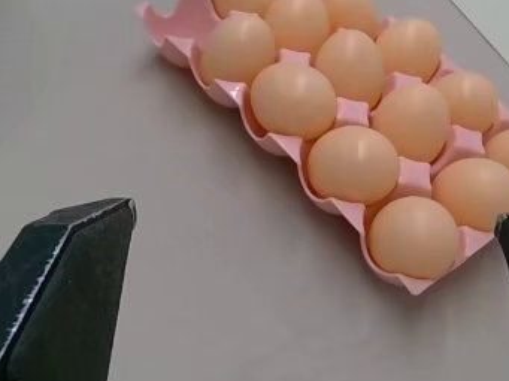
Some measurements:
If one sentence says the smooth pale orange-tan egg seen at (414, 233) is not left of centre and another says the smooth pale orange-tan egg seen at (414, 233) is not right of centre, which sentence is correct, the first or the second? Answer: The first.
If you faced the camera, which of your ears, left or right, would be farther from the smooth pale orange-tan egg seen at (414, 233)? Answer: Right.
